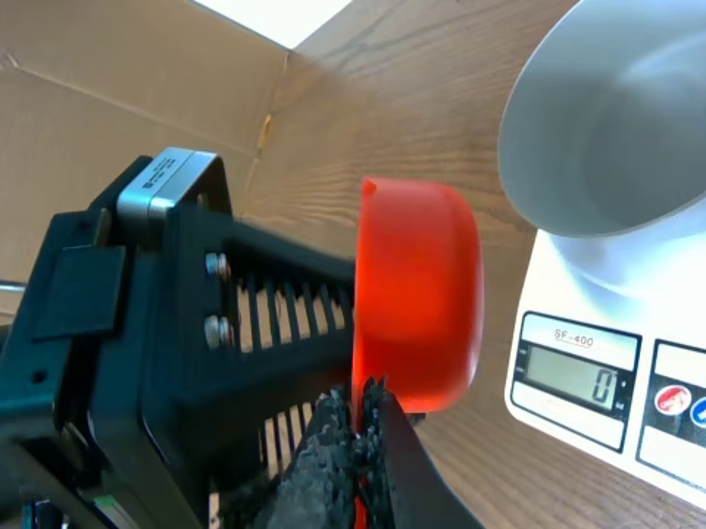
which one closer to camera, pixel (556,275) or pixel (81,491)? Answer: The closer one is pixel (81,491).
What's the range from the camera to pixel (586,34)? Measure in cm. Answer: 22.3cm, roughly.
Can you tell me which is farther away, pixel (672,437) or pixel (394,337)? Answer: Pixel (672,437) is further away.
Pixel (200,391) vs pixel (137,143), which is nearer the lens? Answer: Pixel (200,391), by the look of it.
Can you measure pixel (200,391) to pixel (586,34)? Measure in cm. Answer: My estimate is 23.3cm.
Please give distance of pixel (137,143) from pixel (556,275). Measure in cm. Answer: They're about 77.1cm apart.
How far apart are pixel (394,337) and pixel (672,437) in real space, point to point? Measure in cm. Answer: Best guess: 17.1cm.
